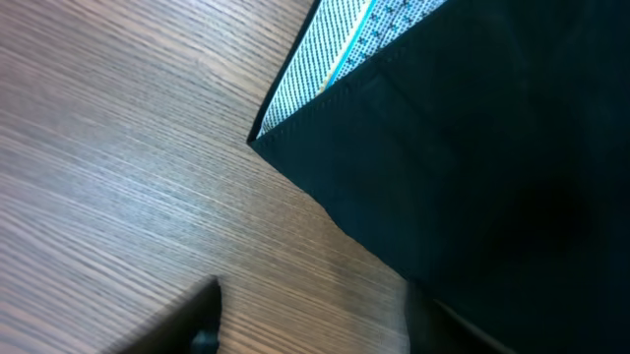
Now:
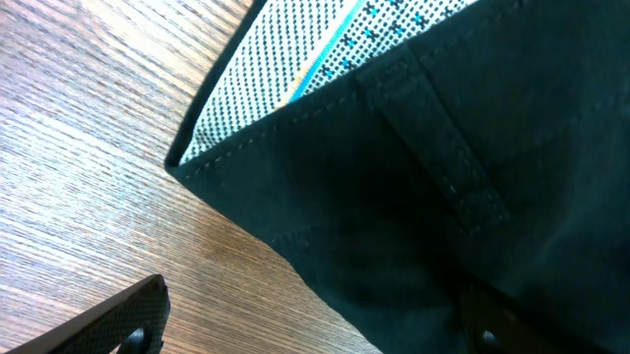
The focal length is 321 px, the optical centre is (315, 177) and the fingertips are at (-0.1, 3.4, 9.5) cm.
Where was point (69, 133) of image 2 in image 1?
[190, 133]
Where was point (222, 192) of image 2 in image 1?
[278, 156]
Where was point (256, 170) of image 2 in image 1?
[297, 142]
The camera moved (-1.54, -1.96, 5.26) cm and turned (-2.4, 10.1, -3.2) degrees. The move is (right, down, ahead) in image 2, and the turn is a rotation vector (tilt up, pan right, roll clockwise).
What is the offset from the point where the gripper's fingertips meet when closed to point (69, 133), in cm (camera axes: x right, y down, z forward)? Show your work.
In image 1: (190, 133)
Lens distortion: small
With the camera's turn undone = (190, 133) rotated by (2.4, -10.1, 3.2) degrees = (121, 105)
Disparity in x = 121 − 69 = 52 px
Pixels from centre = 121 − 315 = -194 px
Depth = (focal length × move right − pixels from centre × move ahead) / disparity = (321 × (-1.54) − (-194) × 5.26) / 52 = (-494.34 − (-1020.44)) / 52 = 526.1 / 52 = 10.1 cm
Right of the camera ≈ -7.9 cm
Down from the camera ≈ -1.4 cm
From the fingertips = (right, down, depth) − fingertips = (-7.9, -1.4, 10.1) − (-0.1, 3.4, 9.5) = (-7.8, -4.8, 0.6) cm
Between the fingers? no
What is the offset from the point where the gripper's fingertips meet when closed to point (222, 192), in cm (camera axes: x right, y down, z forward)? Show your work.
In image 1: (278, 156)
Lens distortion: small
With the camera's turn undone = (278, 156) rotated by (2.4, -10.1, 3.2) degrees = (220, 138)
Disparity in y = 138 − 192 = -54 px
Pixels from centre = 138 − 177 = -39 px
Depth = (focal length × move down − pixels from centre × move ahead) / disparity = (321 × (-1.96) − (-39) × 5.26) / (-54) = (-629.16 − (-205.14)) / (-54) = -424.02 / (-54) = 7.9 cm
Right of the camera = (x − centre x) × depth / focal length = (222 − 315) × 7.9 / 321 = -2.3 cm
Down from the camera = (y − centre y) × depth / focal length = (192 − 177) × 7.9 / 321 = 0.4 cm
From the fingertips = (right, down, depth) − fingertips = (-2.3, 0.4, 7.9) − (-0.1, 3.4, 9.5) = (-2.2, -3.0, -1.6) cm
Between the fingers? no
